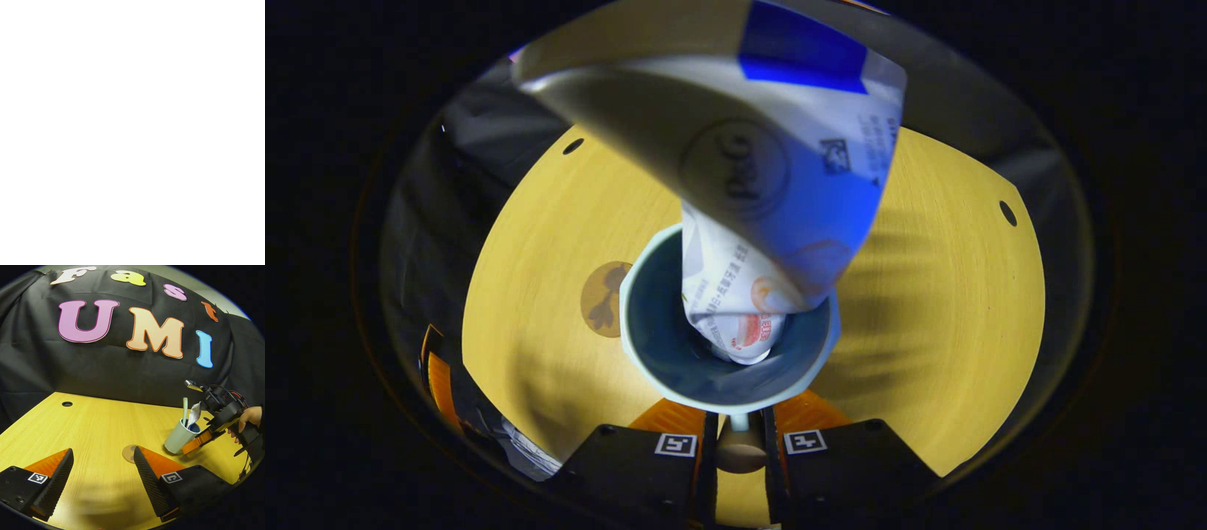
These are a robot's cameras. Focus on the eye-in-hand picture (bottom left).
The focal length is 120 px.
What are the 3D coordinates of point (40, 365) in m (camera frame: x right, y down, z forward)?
(-0.447, -0.190, 0.434)

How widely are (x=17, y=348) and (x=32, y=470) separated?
0.678 m

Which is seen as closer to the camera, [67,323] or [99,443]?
[99,443]

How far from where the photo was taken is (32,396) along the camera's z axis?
47.2cm

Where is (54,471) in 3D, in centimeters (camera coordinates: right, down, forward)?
(-6.4, 7.7, 6.7)

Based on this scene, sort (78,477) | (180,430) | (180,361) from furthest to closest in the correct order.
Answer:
1. (180,361)
2. (180,430)
3. (78,477)

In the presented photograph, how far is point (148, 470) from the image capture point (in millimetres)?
91

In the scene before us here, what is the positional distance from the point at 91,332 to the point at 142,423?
1.681 feet

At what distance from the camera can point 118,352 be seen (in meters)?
0.526

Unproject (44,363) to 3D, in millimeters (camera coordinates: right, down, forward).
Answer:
(-420, -200, 439)

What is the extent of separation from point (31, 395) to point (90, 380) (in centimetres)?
35.1

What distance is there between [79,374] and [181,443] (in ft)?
1.772

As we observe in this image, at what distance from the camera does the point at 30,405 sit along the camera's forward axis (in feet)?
1.584

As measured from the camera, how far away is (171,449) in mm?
318

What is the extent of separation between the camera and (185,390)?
0.705 meters

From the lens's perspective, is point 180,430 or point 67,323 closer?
point 180,430

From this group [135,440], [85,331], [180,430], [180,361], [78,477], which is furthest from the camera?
[180,361]

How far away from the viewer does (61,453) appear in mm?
105

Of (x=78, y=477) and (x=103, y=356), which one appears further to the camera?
(x=103, y=356)

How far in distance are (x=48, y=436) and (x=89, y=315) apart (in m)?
0.602

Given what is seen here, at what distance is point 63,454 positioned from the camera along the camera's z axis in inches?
4.04

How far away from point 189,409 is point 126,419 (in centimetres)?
52.3

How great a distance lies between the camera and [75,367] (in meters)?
0.501
